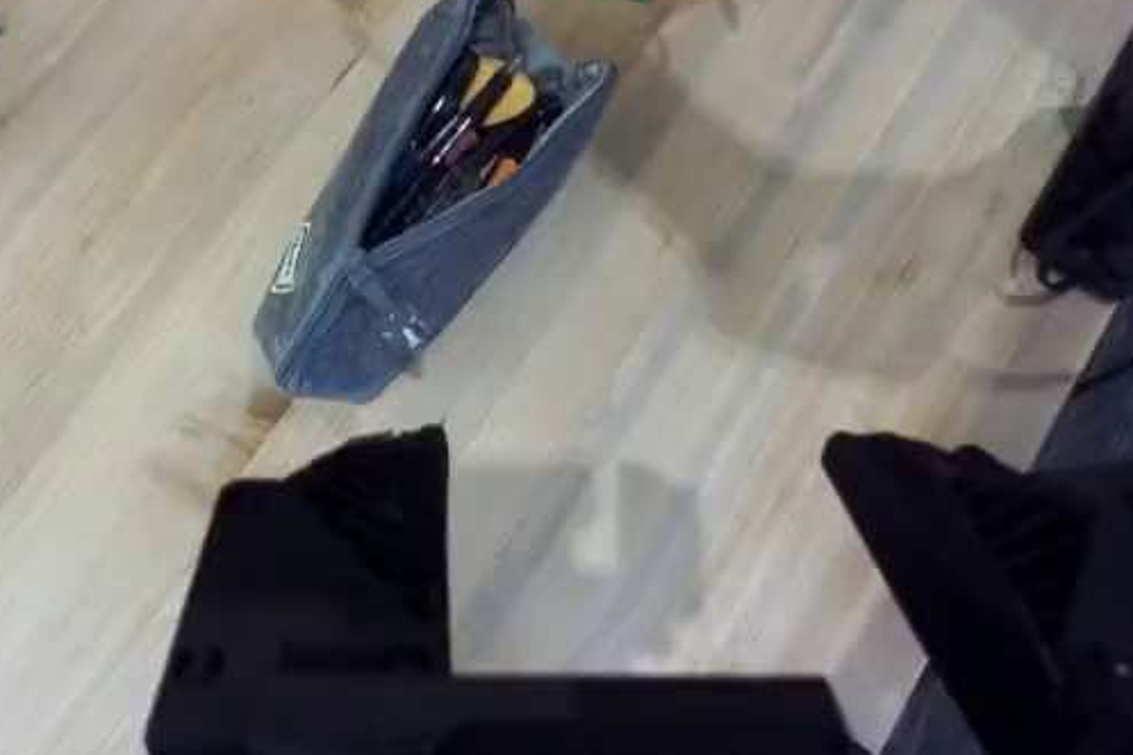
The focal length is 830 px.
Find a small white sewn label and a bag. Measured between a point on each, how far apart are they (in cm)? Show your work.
Small white sewn label: at (283, 287), depth ≈ 41.3 cm
Bag: at (362, 299), depth ≈ 37.1 cm
Difference in the image plane ≈ 4.5 cm
Depth difference = 41.3 − 37.1 = 4.2 cm
Total distance = √(difference in the image plane² + depth difference²) = √(4.5² + 4.2²) = 6.2 cm
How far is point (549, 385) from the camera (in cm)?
45.7
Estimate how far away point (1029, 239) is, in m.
0.48
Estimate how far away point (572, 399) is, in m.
0.46
